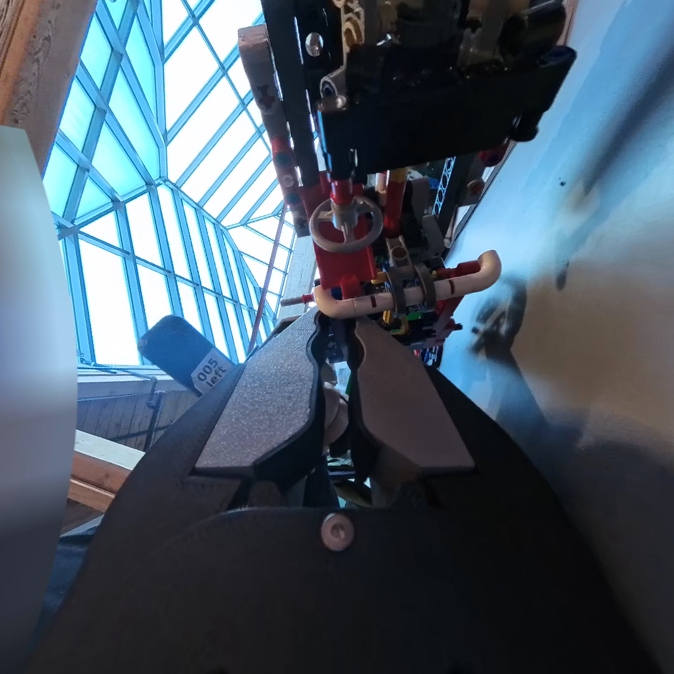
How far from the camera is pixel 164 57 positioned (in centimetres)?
463.0

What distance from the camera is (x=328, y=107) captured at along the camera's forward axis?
0.223ft

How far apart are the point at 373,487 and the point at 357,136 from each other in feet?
0.311

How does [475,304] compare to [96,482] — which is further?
[96,482]

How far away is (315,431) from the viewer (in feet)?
0.251

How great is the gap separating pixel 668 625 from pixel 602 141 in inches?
3.90

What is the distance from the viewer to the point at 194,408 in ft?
0.256

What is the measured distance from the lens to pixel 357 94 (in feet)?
0.224

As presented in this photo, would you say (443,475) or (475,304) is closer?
(443,475)

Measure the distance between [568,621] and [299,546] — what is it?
41 mm

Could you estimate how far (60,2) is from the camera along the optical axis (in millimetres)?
1590

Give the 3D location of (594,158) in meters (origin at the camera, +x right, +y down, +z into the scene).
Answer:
(0.069, -0.048, 0.075)

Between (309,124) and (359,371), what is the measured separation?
0.080 m

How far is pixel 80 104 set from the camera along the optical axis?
345.3 cm

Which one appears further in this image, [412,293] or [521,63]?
[412,293]

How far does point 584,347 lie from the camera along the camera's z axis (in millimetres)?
65

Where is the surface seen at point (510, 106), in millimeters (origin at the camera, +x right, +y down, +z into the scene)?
(44, -58, 72)

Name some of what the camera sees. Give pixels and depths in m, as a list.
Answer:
- cream curved bar (420, 295): 0.108 m
